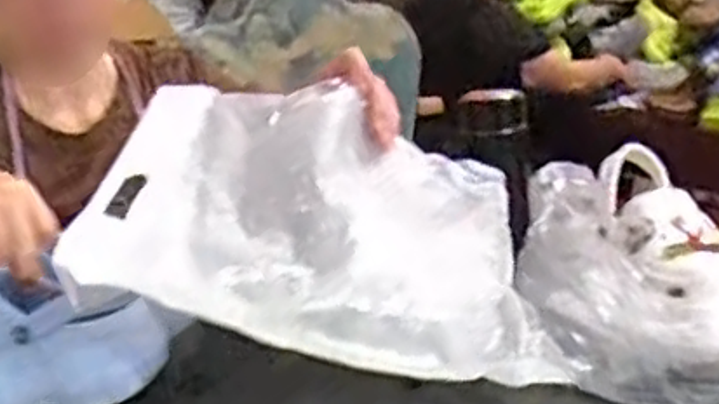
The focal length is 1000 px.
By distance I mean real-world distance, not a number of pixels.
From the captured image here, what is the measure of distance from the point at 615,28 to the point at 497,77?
43.4 centimetres

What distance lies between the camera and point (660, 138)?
2.393 metres

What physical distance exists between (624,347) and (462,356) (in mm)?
144

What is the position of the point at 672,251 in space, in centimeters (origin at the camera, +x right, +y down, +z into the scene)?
(25.0, 4.0, 81.1)

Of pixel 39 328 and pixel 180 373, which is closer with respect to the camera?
pixel 39 328

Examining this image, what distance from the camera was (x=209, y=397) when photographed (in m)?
0.828

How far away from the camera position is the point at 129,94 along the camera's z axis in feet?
3.695

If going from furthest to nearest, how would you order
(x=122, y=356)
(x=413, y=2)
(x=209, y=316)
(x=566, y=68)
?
1. (x=413, y=2)
2. (x=566, y=68)
3. (x=122, y=356)
4. (x=209, y=316)

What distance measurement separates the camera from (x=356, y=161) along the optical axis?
839 mm

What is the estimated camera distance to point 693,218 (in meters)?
0.851

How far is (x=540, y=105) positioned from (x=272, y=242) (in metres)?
1.945

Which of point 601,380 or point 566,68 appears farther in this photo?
point 566,68

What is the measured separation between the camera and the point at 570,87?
2.521m

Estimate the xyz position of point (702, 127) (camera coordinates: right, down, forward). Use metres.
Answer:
(0.742, -0.160, 2.203)

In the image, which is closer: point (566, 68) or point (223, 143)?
point (223, 143)

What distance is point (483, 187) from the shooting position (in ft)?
3.055

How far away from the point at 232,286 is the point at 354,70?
25.3cm

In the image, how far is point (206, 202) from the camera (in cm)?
80.0

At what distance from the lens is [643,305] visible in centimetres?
79.1

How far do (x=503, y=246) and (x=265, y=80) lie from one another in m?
0.808

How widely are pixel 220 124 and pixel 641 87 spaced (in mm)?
1748

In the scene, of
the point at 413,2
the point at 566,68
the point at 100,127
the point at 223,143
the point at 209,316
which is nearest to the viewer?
the point at 209,316

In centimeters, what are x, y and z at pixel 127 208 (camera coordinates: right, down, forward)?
(-18.4, 0.5, 78.7)
